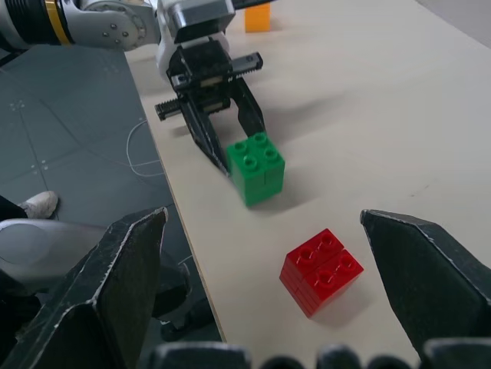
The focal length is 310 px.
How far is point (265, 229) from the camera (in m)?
0.208
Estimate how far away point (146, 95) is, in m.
0.305
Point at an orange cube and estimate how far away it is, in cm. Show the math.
Position in the image: (256, 15)
Endpoints: (245, 18), (269, 18)
Size in the image = 269 - 245 = 24 px
Actual size: about 2.9 cm
Distance = focal length * actual size / size in the image = 310 * 2.9 / 24 = 37.5 cm
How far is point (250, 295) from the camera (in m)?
0.183
